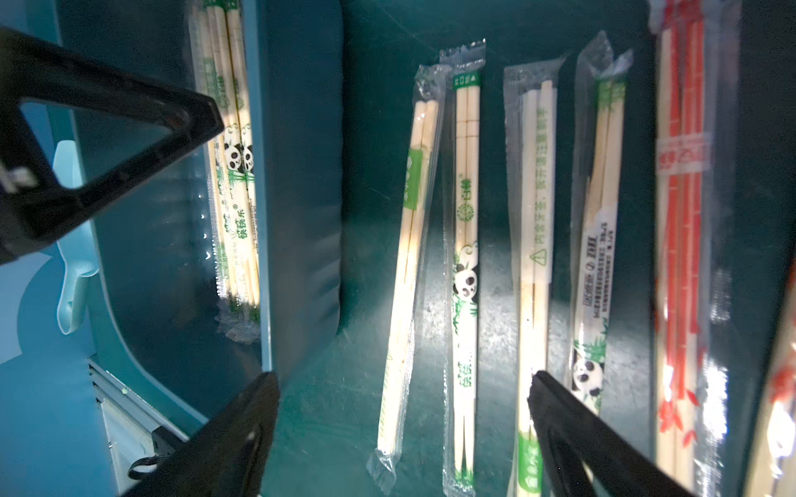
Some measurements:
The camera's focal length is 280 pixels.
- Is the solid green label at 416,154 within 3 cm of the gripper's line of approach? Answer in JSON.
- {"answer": false}
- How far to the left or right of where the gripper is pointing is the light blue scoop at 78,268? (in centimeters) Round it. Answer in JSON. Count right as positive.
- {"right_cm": -37}
